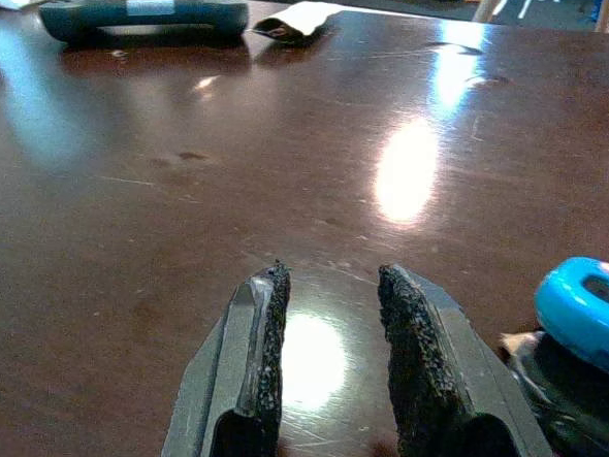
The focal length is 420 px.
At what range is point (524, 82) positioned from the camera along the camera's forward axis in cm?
38.5

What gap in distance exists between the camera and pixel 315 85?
37.1cm

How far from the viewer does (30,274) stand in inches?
7.16

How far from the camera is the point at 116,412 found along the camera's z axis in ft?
0.435

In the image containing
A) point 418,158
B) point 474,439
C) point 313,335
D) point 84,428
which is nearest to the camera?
point 474,439

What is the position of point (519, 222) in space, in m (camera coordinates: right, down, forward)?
(0.111, -0.003, 0.217)

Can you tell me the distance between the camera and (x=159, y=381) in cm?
14.2

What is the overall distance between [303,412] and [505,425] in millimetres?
81

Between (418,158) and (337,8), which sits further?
(337,8)

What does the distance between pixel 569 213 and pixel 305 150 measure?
0.515ft

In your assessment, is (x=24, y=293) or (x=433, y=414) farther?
(x=24, y=293)

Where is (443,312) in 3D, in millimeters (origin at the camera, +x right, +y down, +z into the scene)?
(28, 17, 84)

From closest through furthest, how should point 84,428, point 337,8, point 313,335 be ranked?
point 84,428
point 313,335
point 337,8

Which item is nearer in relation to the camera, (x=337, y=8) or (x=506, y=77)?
(x=506, y=77)

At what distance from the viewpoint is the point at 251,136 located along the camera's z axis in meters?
0.292

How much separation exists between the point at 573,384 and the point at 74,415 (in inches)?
6.23

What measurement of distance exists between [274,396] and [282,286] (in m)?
0.031

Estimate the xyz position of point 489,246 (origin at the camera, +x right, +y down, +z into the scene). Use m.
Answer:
(0.088, 0.008, 0.200)

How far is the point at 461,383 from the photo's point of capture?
2.73 inches

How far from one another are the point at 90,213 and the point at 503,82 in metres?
0.360

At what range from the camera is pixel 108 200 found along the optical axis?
0.751 feet

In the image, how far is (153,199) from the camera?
23.0 centimetres

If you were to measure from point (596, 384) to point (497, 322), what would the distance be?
37 mm
